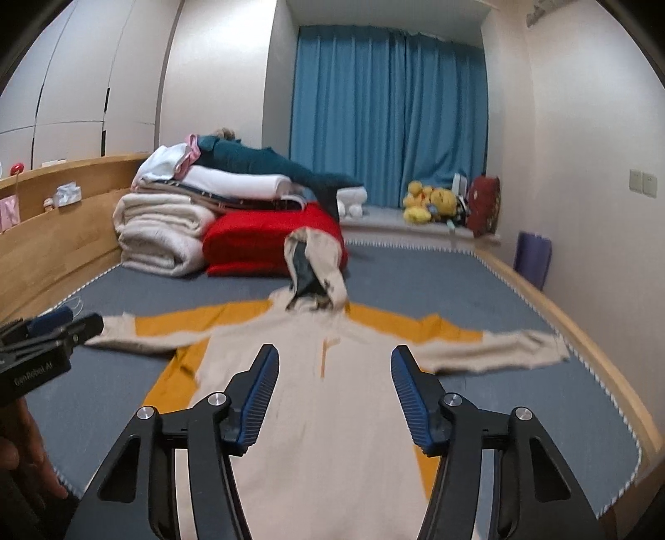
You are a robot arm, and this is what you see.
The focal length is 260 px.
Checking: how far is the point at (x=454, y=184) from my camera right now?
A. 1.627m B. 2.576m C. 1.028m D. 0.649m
A
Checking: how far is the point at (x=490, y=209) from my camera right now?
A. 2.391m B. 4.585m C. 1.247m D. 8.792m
C
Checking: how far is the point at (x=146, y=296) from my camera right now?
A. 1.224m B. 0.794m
B
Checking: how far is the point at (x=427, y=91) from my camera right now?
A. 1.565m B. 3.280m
A
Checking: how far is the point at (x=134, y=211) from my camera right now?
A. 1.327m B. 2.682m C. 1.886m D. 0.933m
D
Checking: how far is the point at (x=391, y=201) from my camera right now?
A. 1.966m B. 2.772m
A
